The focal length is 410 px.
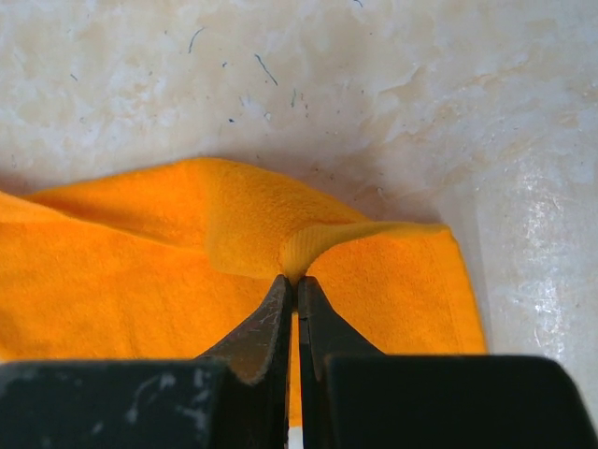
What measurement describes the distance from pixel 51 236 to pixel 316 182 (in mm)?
206

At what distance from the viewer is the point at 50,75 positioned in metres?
0.305

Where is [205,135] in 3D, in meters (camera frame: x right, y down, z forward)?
(-0.062, -0.059, 0.270)

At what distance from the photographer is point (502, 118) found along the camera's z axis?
213mm

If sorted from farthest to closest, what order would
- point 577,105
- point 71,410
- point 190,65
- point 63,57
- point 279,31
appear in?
1. point 63,57
2. point 190,65
3. point 279,31
4. point 577,105
5. point 71,410

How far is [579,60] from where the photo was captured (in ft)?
0.651

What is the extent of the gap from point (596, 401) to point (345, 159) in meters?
0.195

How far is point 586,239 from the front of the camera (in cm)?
20.7

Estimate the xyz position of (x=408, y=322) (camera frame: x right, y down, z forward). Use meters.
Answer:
(0.065, 0.058, 0.236)

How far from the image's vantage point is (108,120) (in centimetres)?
29.3

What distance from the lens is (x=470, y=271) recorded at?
0.227 m

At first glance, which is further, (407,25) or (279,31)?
(279,31)

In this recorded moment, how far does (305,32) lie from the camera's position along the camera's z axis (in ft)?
0.790

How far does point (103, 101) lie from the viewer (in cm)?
29.3

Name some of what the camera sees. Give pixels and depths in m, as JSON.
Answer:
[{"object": "orange towel", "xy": [148, 253], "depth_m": 0.285}]

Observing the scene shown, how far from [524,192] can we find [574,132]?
1.49 inches

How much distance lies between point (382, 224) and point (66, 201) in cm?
23.3

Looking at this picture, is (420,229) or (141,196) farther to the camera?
(141,196)
